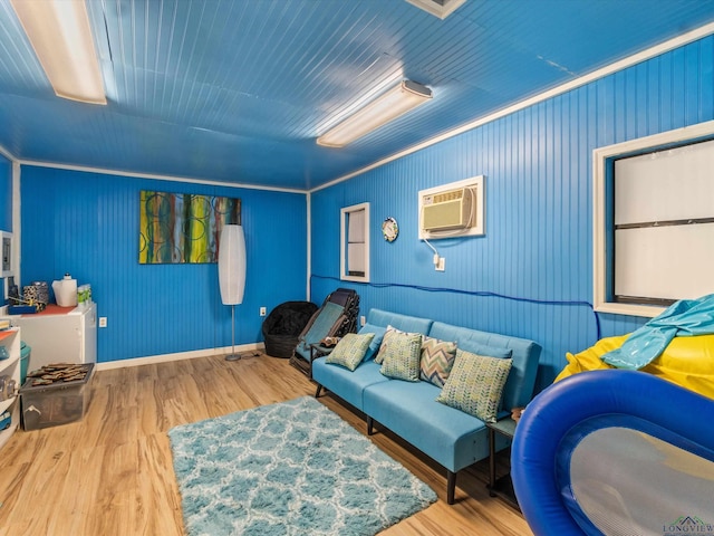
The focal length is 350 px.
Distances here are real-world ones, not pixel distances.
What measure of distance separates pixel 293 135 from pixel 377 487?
2800 mm

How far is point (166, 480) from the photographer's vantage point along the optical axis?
2154 millimetres

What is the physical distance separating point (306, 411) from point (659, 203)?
290cm

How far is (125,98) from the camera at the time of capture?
2359mm

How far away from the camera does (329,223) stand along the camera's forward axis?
5027mm

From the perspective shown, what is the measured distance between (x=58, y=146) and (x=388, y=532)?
14.0 feet

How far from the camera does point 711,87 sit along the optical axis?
1.65 meters

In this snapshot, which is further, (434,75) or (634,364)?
(434,75)

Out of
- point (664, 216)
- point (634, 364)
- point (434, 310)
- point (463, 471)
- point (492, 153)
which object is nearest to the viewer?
point (634, 364)

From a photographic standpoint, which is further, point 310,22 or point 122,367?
point 122,367

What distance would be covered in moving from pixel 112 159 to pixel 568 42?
14.0 feet

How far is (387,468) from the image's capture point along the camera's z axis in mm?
2248

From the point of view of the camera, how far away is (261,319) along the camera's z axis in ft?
17.4

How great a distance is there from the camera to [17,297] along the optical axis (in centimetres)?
356

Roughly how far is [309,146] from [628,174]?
258 cm

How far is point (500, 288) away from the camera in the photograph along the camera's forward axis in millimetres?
2654

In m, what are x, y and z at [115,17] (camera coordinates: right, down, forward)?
(-1.09, -1.13, 1.56)

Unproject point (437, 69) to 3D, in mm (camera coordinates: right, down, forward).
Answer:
(470, -1152, 2014)

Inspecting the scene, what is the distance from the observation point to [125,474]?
2.22m

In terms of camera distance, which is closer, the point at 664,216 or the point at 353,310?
the point at 664,216

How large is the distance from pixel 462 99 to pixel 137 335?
4.56 m

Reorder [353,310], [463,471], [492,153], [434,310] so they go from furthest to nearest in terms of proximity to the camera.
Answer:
[353,310] → [434,310] → [492,153] → [463,471]

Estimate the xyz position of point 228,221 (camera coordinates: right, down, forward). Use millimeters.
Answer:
(-1839, -661, 4941)
